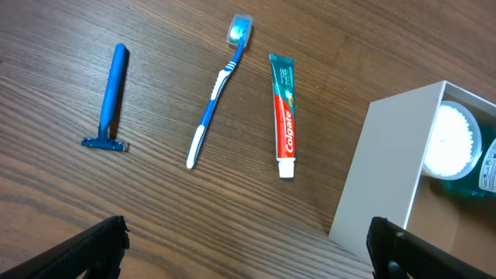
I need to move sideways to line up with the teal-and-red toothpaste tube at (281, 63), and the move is 4 cm to the right.
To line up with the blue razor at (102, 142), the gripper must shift left.
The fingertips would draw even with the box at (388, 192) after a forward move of 13 cm.
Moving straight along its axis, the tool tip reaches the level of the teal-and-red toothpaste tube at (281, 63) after 24 cm.
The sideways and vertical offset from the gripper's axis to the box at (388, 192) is 14 cm to the right and 8 cm down.
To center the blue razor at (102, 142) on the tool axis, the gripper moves 15 cm to the left and 4 cm down.
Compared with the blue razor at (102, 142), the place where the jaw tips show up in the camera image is lower.
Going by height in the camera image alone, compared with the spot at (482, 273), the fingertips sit higher.
